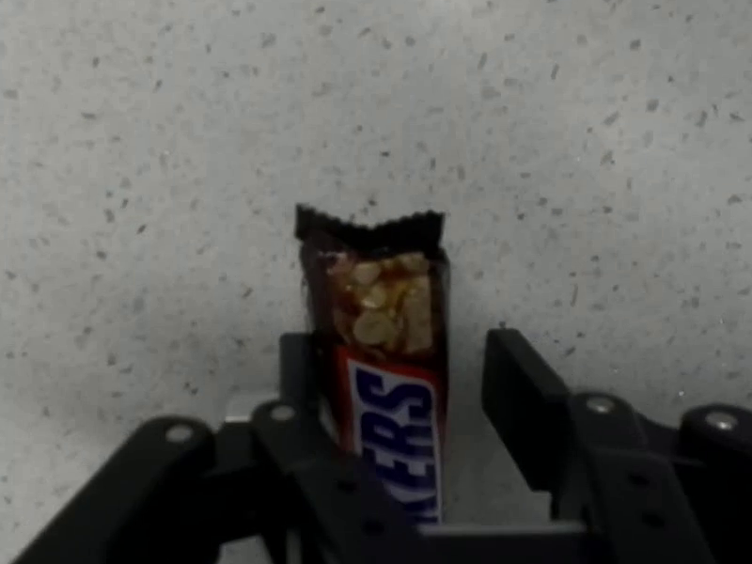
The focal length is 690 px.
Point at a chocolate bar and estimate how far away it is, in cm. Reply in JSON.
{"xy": [377, 268], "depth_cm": 15.1}
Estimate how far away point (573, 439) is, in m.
0.112
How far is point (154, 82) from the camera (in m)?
0.159
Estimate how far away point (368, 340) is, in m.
0.151
